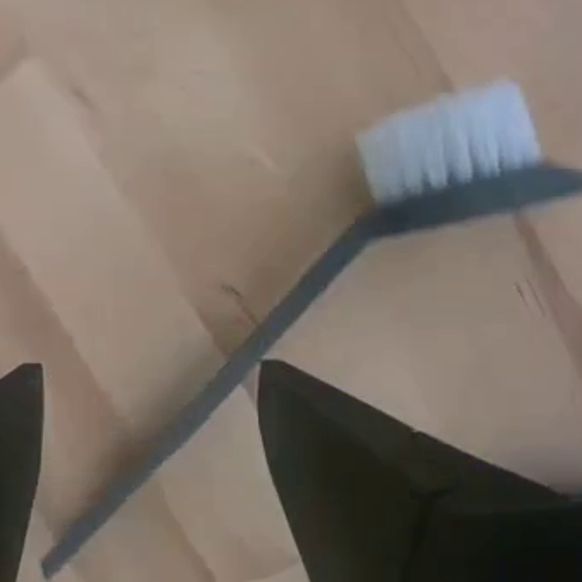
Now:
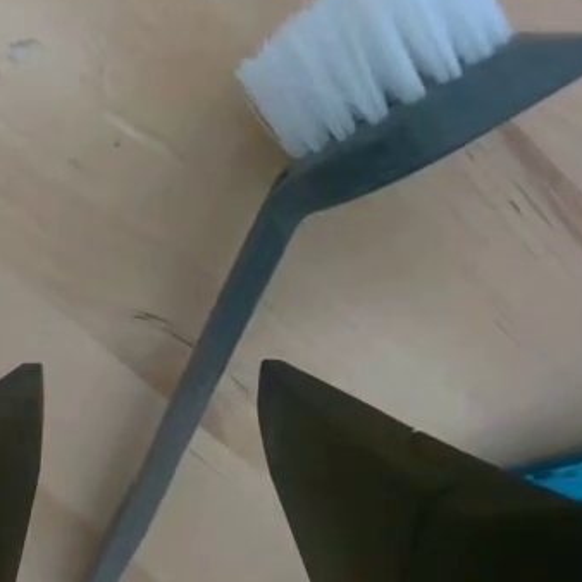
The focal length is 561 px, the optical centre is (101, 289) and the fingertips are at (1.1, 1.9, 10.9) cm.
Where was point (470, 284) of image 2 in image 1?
[473, 334]
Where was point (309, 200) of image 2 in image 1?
[378, 229]
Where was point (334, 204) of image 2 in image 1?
[396, 234]
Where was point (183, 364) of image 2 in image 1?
[246, 335]
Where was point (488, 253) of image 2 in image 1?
[494, 311]
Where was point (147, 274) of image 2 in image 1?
[240, 259]
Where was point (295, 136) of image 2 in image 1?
[381, 181]
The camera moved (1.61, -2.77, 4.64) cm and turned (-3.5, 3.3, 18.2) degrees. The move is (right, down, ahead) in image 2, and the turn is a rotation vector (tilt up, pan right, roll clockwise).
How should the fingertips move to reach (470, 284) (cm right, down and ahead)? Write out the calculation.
Same point in image 1: (473, 334)
Lens distortion: small
Without the rotation = (473, 334) rotated by (3.5, -3.3, -18.2) degrees = (420, 190)
Parallax in y = 190 − 284 = -94 px
Pixels from centre = 190 − 289 = -99 px
Depth = (focal length × move down − pixels from centre × move ahead) ÷ parallax = (561 × (-2.77) − (-99) × 4.64) ÷ (-94) = (-1553.97 − (-459.36)) ÷ (-94) = -1094.61 ÷ (-94) = 11.6 cm
Right of the camera = (x − centre x) × depth ÷ focal length = (470 − 101) × 11.6 ÷ 561 = 7.6 cm
Down from the camera = (y − centre y) × depth ÷ focal length = (284 − 289) × 11.6 ÷ 561 = -0.1 cm
Offset = (right, down, depth) − fingertips = (7.6, -0.1, 11.6) − (1.1, 1.9, 10.9) = (6.5, -2.0, 0.7) cm
Would closing now pinch that exact spot? no
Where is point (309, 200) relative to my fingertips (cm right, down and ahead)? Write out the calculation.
Same point in image 1: (378, 229)
Lens distortion: small
Without the rotation = (378, 229) rotated by (3.5, -3.3, -18.2) degrees = (305, 119)
Parallax in y = 119 − 200 = -81 px
Pixels from centre = 119 − 289 = -170 px
Depth = (focal length × move down − pixels from centre × move ahead) ÷ parallax = (561 × (-2.77) − (-170) × 4.64) ÷ (-81) = (-1553.97 − (-788.8)) ÷ (-81) = -765.17 ÷ (-81) = 9.4 cm
Right of the camera = (x − centre x) × depth ÷ focal length = (309 − 101) × 9.4 ÷ 561 = 3.5 cm
Down from the camera = (y − centre y) × depth ÷ focal length = (200 − 289) × 9.4 ÷ 561 = -1.5 cm
Offset = (right, down, depth) − fingertips = (3.5, -1.5, 9.4) − (1.1, 1.9, 10.9) = (2.4, -3.4, -1.5) cm
Would closing now pinch that exact spot? no
